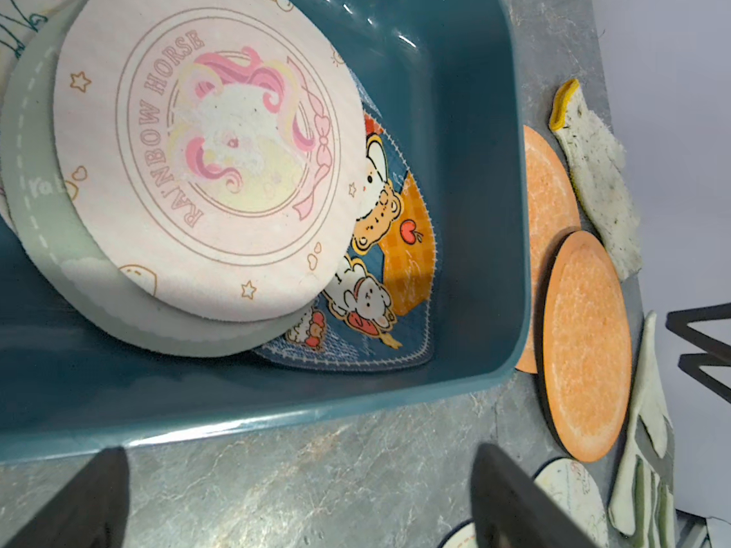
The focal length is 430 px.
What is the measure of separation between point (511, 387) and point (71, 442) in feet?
1.177

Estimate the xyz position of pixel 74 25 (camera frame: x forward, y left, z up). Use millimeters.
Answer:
(162, 127, 102)

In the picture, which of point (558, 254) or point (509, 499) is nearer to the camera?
point (509, 499)

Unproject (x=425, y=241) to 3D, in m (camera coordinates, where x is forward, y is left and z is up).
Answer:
(0.320, -0.040, 0.023)

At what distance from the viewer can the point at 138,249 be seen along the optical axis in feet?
0.580

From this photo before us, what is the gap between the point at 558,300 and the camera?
0.446m

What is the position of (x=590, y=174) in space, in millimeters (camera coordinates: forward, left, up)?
(526, -243, 107)

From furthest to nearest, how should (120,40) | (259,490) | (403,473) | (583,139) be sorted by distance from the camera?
(583,139) > (403,473) > (259,490) > (120,40)

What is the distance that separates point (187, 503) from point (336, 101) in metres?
0.219

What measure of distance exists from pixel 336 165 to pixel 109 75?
12.9 centimetres

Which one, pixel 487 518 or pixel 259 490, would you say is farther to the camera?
pixel 259 490

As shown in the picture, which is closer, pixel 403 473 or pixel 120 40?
pixel 120 40

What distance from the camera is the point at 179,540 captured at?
0.208 metres

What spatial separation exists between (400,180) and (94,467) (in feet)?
0.858

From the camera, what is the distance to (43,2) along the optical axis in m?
0.159

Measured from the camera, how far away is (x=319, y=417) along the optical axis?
0.586 feet

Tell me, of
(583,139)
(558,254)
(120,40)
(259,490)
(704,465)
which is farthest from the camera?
(704,465)

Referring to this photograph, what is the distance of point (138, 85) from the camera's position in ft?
0.582

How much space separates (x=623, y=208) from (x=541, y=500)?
0.583 metres

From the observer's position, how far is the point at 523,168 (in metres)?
0.299

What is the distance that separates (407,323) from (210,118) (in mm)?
170

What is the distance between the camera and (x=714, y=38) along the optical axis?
0.566 metres

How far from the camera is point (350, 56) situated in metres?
0.287
